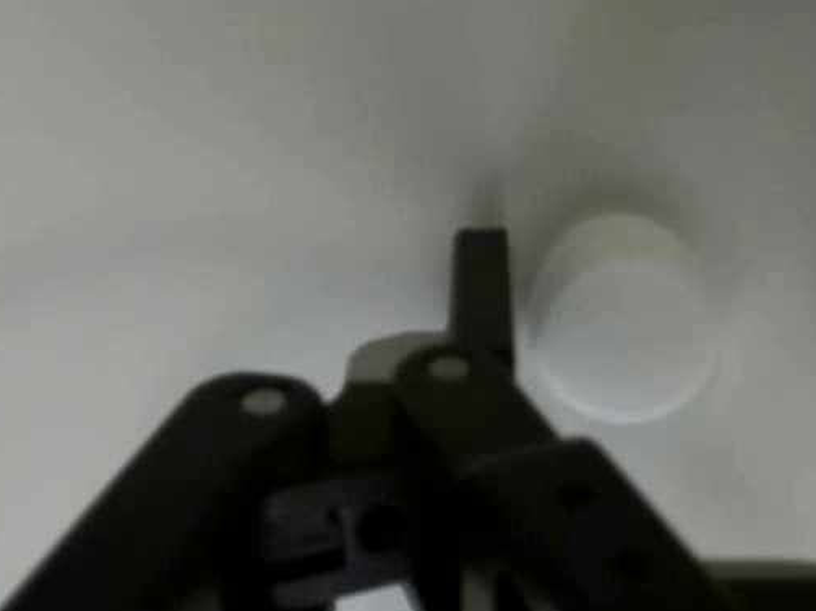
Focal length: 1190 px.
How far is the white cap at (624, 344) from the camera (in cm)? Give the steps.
Real size ~ 3.0 cm
Edges: (624, 213), (624, 423)
Apparent size = 423 - 213 = 210 px
Distance from the camera = focal length * real size / apparent size = 1190 * 3.0 / 210 = 17.0 cm
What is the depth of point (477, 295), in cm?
14.3
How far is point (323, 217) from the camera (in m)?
0.166
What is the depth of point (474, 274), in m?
0.148
